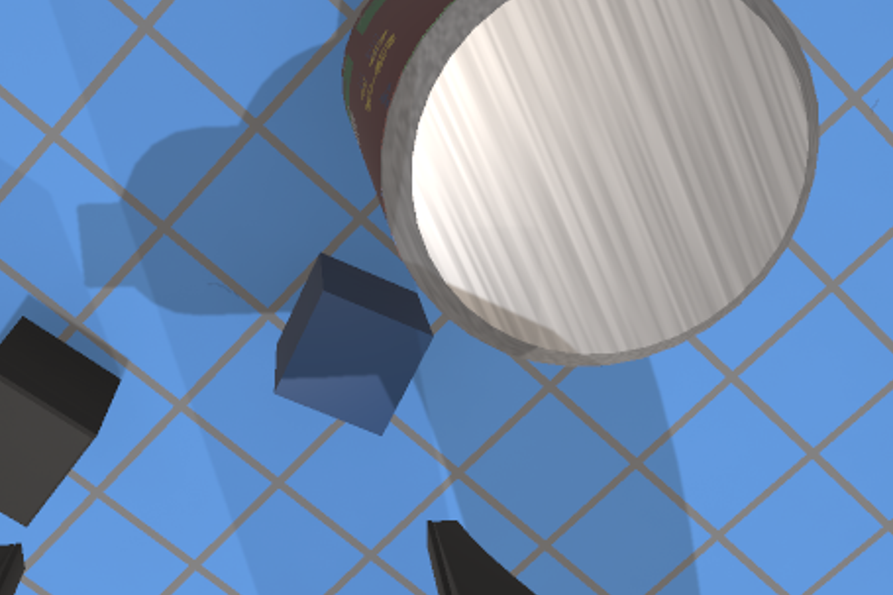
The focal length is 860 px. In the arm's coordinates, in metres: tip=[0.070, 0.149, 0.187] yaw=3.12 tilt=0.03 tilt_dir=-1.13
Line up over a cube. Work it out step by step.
Cube: pixel (352, 344)
Where the gripper would land: (252, 329)
Gap right in the picture: about 0.028 m
Gap up in the picture: about 0.009 m
Picture right, in the arm's axes = (cos(yaw), sin(yaw)) = (cos(3.12), sin(3.12)) = (-1.000, 0.022)
Picture up, in the arm's axes = (-sin(yaw), cos(yaw)) = (-0.022, -1.000)
Move = gap right * picture right + gap up * picture up = 0.028 * (-1.000, 0.022) + 0.009 * (-0.022, -1.000) = (-0.028, -0.008) m
Target = tip + move = (0.070, 0.149) + (-0.028, -0.008) = (0.042, 0.141) m
Distance to move = sqrt((-0.028)^2 + (-0.008)^2) = 0.029 m
Lined up before the move (within 0.02 m)? 0.029 >= 0.02, so no
